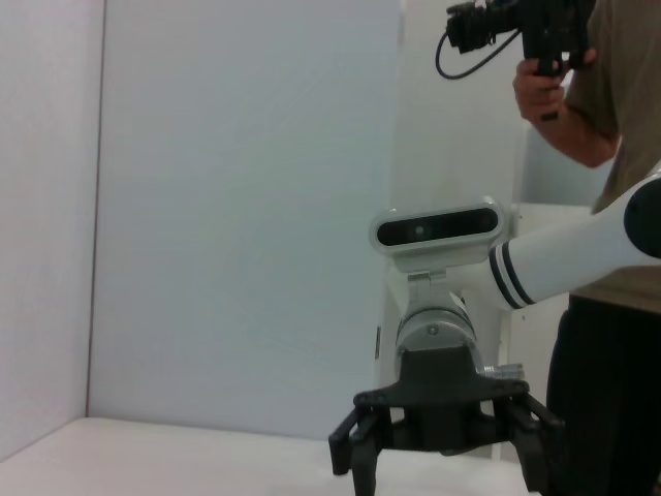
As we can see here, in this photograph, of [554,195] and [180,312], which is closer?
[180,312]

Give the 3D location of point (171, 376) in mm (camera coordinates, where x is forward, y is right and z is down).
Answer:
(844, -202, 168)

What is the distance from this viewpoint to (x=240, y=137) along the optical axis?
2.582 feet

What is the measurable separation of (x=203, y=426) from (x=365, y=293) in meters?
0.280

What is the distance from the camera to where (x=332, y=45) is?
2.508 ft

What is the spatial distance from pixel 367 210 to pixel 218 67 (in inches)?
10.03

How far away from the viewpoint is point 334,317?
811 mm

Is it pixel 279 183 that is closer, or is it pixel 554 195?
pixel 279 183

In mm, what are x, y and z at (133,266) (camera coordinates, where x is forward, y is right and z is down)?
(831, -250, 20)

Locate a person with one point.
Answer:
(599, 207)

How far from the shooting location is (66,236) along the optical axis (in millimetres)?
757

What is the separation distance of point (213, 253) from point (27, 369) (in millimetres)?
251

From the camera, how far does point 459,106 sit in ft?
5.255

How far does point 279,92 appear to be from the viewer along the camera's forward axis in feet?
2.547

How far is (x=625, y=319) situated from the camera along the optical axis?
34.55 inches

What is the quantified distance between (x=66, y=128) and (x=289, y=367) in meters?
0.398

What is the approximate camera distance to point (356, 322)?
809mm
